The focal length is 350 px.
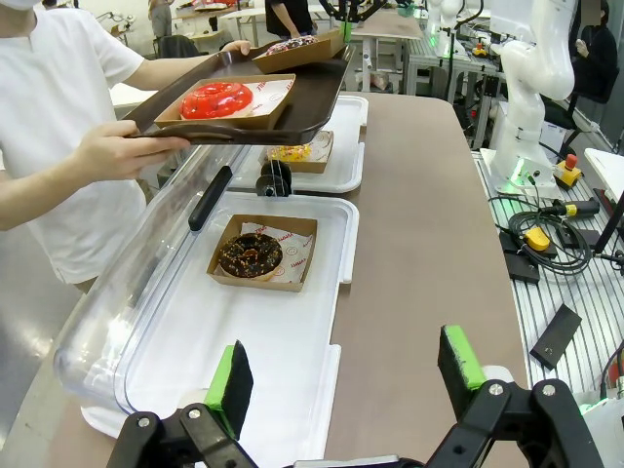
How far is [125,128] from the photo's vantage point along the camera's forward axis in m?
0.381

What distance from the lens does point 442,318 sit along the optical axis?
17.84 inches

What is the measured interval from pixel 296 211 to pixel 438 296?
269 mm

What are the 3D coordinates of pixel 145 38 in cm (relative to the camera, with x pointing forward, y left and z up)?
(380.7, 219.5, 266.0)

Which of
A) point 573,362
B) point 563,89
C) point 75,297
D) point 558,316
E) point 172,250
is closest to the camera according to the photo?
point 172,250

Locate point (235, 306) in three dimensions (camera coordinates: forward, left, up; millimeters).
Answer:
(475, 104, -94)

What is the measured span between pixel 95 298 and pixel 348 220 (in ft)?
1.284

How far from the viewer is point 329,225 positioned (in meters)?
0.577

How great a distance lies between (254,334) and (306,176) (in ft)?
1.123

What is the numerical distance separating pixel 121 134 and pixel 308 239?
32.0 cm

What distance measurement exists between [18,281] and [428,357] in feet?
7.703

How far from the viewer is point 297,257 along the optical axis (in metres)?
0.534

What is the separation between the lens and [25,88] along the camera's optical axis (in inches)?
16.56

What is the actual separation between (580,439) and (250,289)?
18.35 inches

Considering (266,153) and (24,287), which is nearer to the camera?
(266,153)

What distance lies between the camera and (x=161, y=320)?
0.461 meters

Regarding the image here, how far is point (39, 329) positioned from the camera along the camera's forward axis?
1.422 m

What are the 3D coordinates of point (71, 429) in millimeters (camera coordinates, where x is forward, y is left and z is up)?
(336, 313, -249)

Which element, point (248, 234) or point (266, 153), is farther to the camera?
point (266, 153)

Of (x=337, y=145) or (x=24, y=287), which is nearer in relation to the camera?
(x=337, y=145)

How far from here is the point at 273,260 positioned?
0.504m

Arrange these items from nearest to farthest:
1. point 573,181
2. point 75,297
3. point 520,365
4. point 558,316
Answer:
point 520,365 → point 558,316 → point 573,181 → point 75,297

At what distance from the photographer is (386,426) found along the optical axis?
35.4 centimetres
